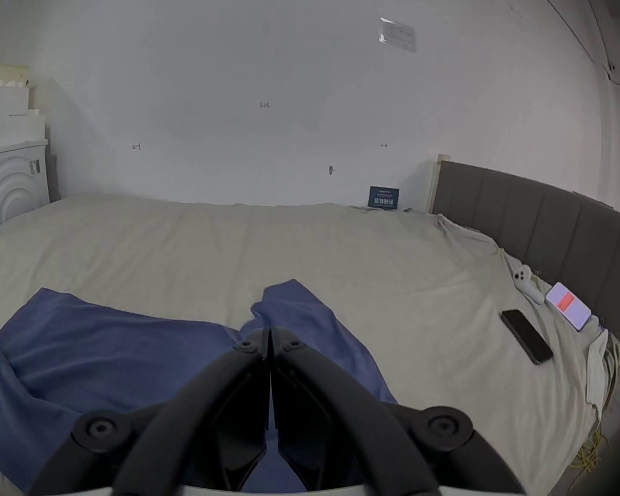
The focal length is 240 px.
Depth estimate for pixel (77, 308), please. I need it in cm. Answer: 27.0 centimetres
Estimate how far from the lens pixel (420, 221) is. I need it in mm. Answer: 982 millimetres
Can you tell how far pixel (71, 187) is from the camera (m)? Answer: 0.863 metres
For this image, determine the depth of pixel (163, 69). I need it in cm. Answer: 75.8 centimetres
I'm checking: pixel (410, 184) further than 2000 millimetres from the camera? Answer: no
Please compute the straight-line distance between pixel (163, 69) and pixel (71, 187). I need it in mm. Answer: 858 millimetres
